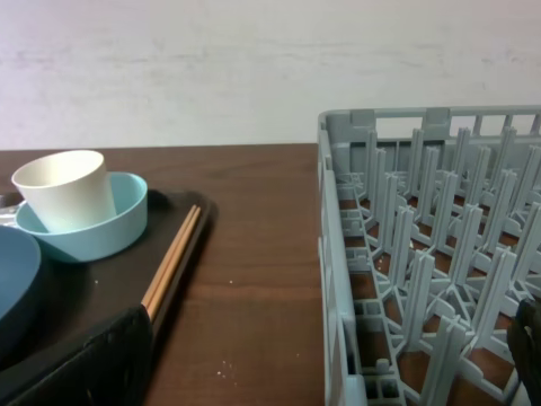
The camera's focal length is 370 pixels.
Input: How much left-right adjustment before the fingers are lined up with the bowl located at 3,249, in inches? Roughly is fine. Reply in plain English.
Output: The left/right displacement of the bowl located at 3,249 relative to the tool tip is 11 in to the left.
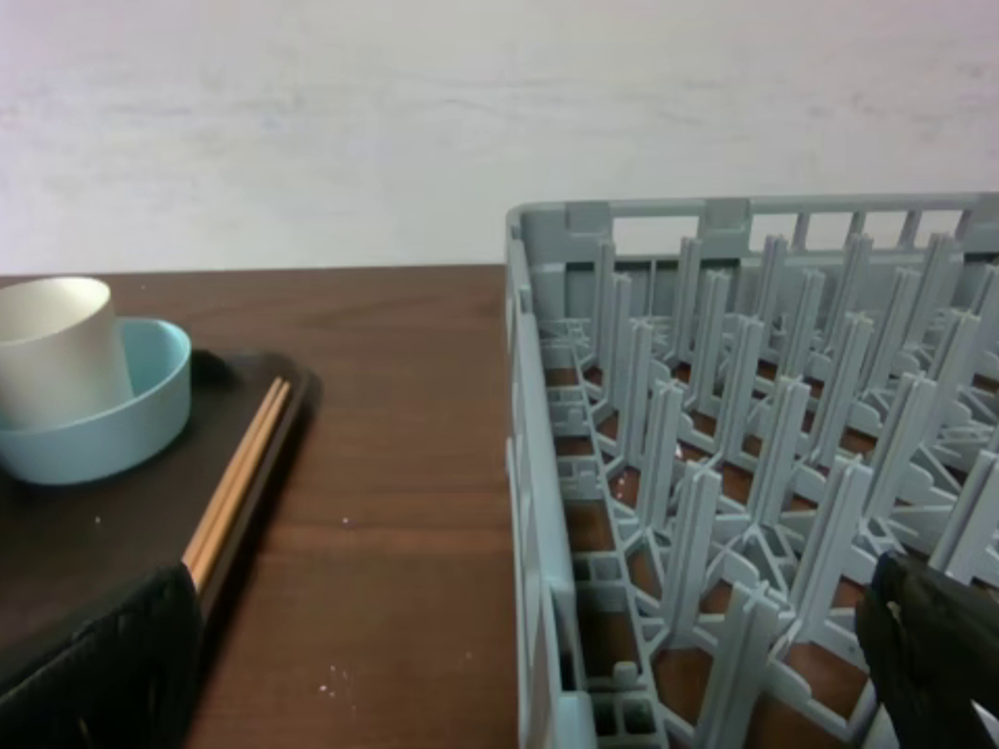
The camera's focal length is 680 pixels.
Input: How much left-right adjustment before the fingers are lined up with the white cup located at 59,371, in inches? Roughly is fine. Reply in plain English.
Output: The left/right displacement of the white cup located at 59,371 relative to the tool tip is 9 in to the left.
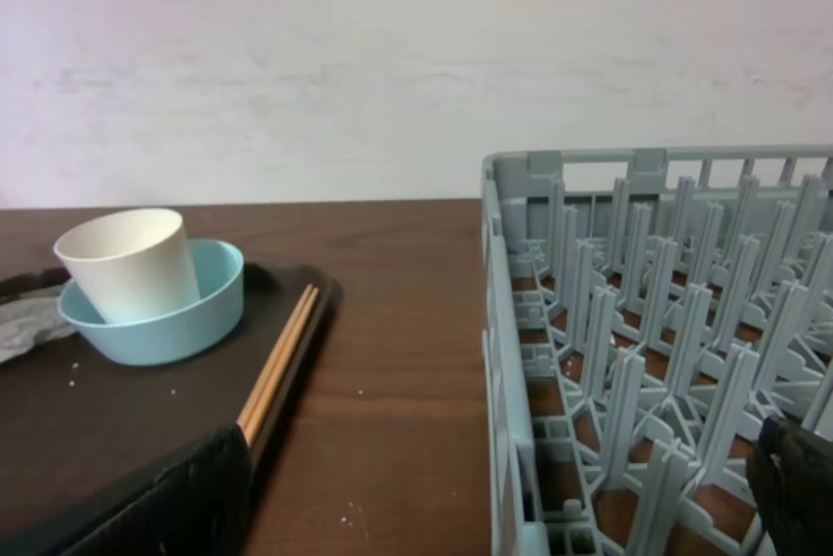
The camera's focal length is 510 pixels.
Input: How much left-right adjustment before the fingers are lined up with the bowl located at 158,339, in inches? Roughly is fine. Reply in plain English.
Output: The left/right displacement of the bowl located at 158,339 relative to the tool tip is 9 in to the left.
